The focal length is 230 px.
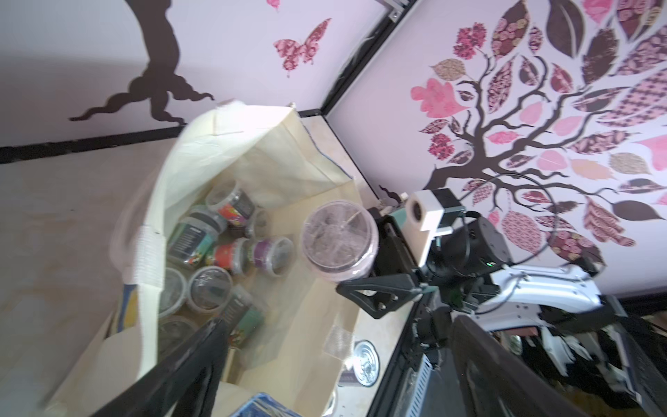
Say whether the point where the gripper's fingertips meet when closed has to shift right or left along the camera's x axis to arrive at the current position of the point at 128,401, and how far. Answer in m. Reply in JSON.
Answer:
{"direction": "left", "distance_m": 0.052}

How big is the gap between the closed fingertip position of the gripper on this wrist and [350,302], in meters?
0.24

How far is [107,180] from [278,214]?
0.977ft

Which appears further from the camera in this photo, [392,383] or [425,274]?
[392,383]

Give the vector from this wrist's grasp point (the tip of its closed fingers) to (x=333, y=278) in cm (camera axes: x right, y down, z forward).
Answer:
(-0.2, 1.9, 13.0)

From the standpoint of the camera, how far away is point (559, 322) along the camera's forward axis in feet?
1.37

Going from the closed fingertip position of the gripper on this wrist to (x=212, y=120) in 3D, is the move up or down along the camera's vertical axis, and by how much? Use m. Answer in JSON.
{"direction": "up", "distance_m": 0.127}

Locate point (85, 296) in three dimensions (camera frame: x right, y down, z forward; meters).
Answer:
(-0.353, 0.128, 0.329)

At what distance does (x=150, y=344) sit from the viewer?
14.8cm

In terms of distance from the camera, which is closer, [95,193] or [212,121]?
[212,121]

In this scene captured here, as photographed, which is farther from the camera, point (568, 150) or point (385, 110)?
point (385, 110)

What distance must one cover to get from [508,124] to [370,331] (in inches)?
25.74

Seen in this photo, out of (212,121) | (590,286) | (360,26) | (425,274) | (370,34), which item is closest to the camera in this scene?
(212,121)

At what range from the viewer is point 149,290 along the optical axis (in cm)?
15.6

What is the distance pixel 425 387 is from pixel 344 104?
89.9cm

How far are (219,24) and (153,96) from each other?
18.5 cm

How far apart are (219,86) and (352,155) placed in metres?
0.57

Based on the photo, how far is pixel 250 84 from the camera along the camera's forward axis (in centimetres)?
61.9

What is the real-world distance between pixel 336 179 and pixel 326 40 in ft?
1.65

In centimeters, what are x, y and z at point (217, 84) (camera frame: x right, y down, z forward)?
(-27.6, -25.5, 54.6)

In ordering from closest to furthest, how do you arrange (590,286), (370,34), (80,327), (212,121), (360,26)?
(212,121)
(80,327)
(590,286)
(360,26)
(370,34)

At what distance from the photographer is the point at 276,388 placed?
0.26 metres

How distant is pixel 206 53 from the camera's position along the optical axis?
18.49 inches

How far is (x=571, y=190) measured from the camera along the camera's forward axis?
2.061 feet

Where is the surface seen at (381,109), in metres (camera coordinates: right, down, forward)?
(0.169, -0.313, 0.852)

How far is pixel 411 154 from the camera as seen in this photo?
847 millimetres

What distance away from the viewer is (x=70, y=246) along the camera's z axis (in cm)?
34.3
